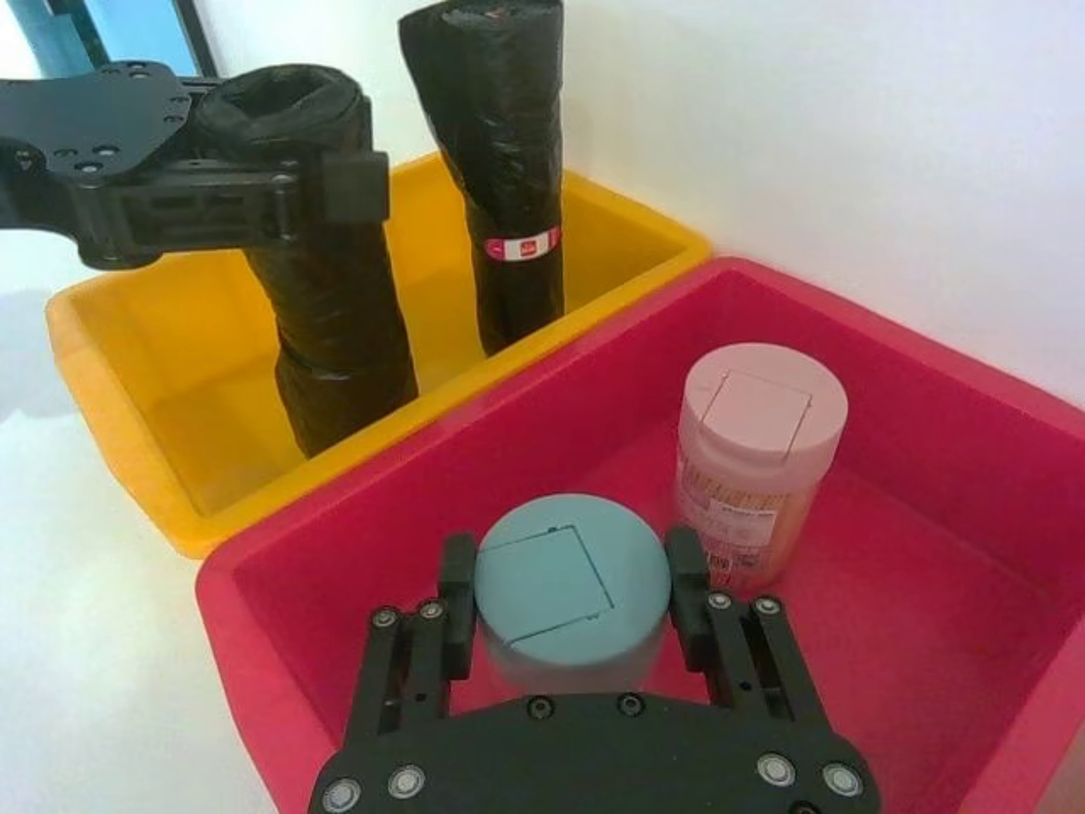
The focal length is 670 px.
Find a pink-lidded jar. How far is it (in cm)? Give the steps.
Pixel: (763, 406)
Opposite edges: (678, 456), (820, 478)
Size in pixels = √((820 - 678)² + (478 - 456)²) = 144 px
Real size ≈ 4.3 cm
Distance from the camera = focal length · real size / size in pixels = 670 · 4.3 / 144 = 20.0 cm
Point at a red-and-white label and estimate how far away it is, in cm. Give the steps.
Pixel: (521, 250)
Opposite edges: (488, 253), (558, 241)
Size in pixels = √((558 - 488)² + (253 - 241)²) = 71 px
Real size ≈ 3.1 cm
Distance from the camera = focal length · real size / size in pixels = 670 · 3.1 / 71 = 29.3 cm
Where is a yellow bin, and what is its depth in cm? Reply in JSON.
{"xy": [166, 346], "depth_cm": 32.0}
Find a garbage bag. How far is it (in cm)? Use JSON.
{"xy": [484, 58], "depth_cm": 23.0}
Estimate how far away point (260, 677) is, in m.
0.160
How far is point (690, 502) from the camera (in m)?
0.222
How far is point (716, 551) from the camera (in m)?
0.227
